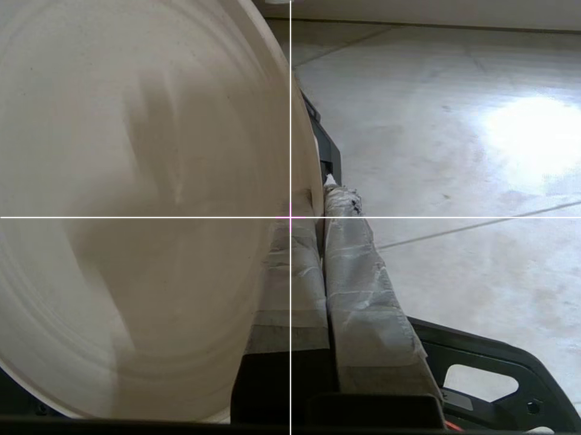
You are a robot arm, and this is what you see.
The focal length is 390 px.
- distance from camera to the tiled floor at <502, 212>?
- Around 60.2 cm.
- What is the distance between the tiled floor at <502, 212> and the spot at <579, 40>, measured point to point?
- Around 25.3 cm.
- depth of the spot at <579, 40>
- Around 52.9 cm.
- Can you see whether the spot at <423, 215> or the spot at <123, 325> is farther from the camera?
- The spot at <423, 215>.
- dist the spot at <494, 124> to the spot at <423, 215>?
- Around 16.9 cm.
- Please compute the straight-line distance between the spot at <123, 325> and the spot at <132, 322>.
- Around 0.5 cm.
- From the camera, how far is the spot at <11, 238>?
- Around 18.9 cm.
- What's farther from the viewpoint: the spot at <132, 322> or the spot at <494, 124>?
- The spot at <494, 124>.
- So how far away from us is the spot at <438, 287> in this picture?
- Around 64.7 cm.
